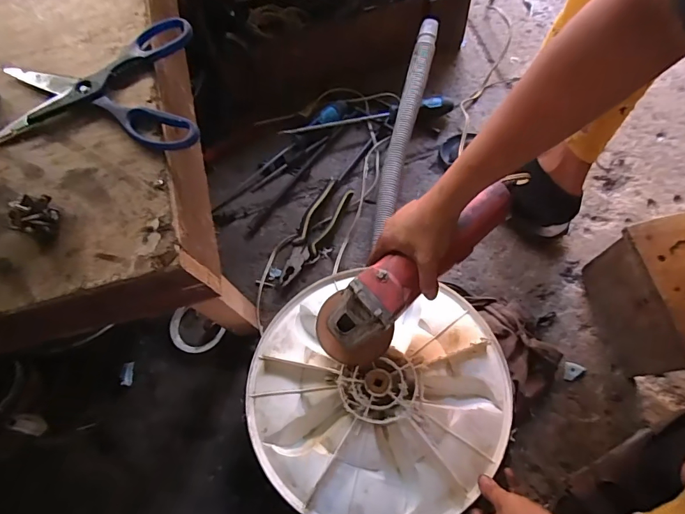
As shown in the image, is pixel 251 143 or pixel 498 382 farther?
pixel 251 143

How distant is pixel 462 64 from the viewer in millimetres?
806

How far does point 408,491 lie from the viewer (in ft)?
1.567

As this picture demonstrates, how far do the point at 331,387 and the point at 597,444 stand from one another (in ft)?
1.217

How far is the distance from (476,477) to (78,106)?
0.565 metres

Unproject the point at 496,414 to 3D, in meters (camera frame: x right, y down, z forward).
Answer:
(0.197, 0.201, 0.509)

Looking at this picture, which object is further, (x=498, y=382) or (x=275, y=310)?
(x=275, y=310)

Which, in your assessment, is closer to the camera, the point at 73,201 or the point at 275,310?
the point at 73,201

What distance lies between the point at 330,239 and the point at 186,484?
415 millimetres

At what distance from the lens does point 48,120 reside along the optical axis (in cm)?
39.1

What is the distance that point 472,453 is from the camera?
0.487 meters

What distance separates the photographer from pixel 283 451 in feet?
1.665

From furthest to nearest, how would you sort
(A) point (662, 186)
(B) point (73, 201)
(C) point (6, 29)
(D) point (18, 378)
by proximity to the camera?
(A) point (662, 186), (D) point (18, 378), (C) point (6, 29), (B) point (73, 201)

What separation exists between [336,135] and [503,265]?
1.189 ft

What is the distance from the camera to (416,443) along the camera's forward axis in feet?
1.589

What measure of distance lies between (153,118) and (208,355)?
36.8 centimetres

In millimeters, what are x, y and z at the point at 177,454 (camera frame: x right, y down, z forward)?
(-234, 282, 583)

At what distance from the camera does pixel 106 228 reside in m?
0.346

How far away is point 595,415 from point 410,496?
286mm

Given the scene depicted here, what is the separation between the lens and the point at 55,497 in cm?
60.4

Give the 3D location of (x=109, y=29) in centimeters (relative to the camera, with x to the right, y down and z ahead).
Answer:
(-22.9, -22.3, 43.6)

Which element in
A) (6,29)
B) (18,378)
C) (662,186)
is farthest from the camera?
(662,186)

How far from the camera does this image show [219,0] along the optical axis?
28.62 inches
